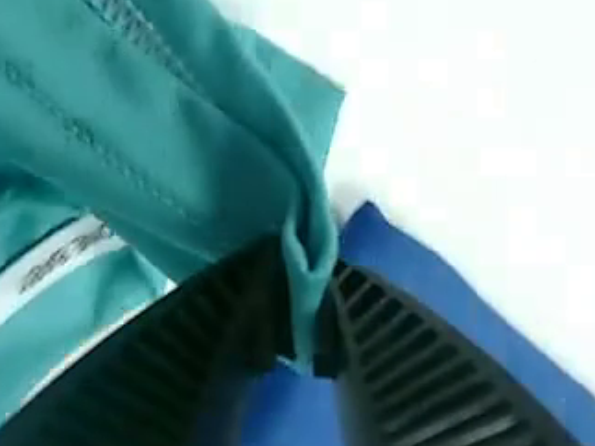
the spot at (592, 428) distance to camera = 22.5cm
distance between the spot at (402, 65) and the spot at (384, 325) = 11.0cm
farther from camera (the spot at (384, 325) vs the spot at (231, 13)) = the spot at (231, 13)
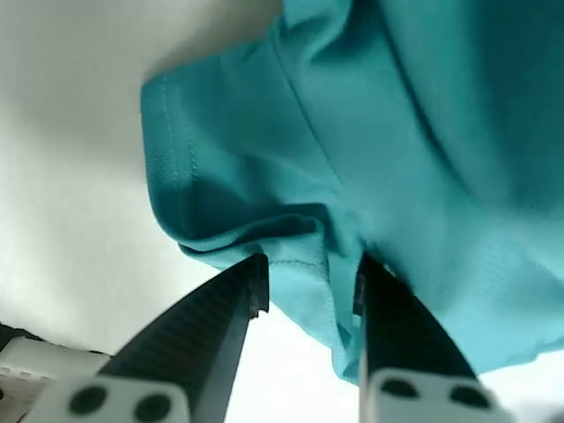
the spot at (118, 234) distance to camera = 15.0cm
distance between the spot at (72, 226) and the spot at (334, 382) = 13.0cm
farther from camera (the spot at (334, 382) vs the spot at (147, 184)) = the spot at (334, 382)
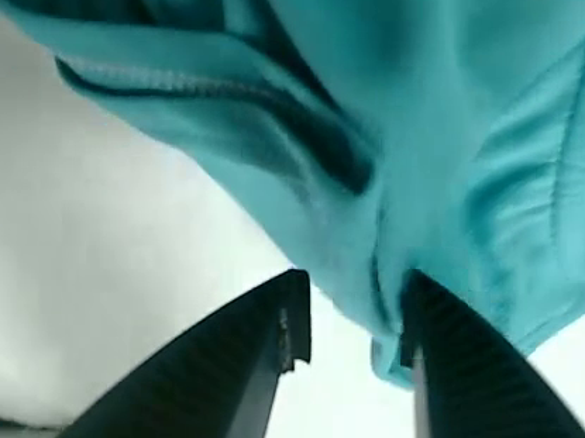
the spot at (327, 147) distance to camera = 13.7cm
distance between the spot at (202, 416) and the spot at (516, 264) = 9.1cm
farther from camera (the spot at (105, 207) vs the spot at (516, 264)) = the spot at (105, 207)
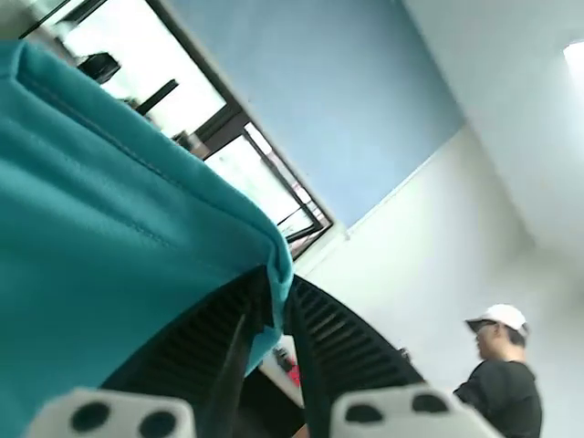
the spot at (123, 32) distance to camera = 236.5cm
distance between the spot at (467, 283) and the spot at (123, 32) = 290.6cm
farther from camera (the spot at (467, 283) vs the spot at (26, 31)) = the spot at (467, 283)
